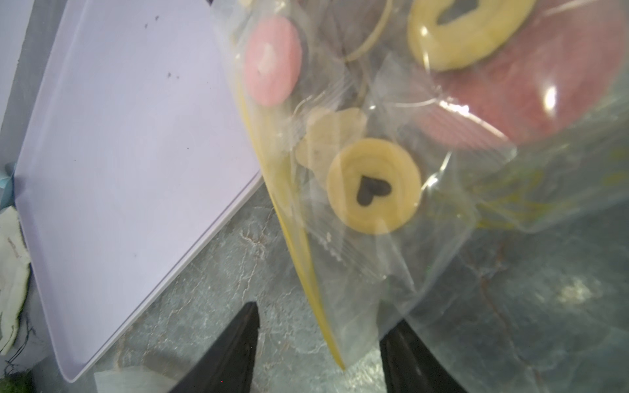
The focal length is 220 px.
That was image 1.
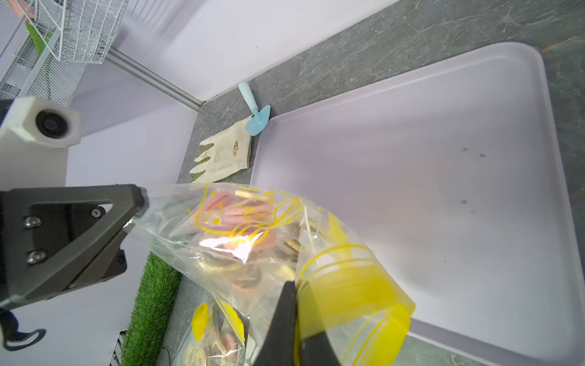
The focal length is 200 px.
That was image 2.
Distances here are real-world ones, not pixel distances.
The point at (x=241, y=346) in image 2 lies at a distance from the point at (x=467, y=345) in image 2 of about 0.26 m.
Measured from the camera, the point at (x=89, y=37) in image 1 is 0.21 m away.
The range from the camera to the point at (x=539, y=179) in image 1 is 0.08 m.
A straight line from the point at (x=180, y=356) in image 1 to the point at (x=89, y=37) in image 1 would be 0.29 m long.
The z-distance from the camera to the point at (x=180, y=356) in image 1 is 0.17 m.
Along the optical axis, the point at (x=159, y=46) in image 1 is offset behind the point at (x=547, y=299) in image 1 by 0.09 m.
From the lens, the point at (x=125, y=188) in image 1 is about 0.19 m away.
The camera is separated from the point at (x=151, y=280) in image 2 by 0.48 m.
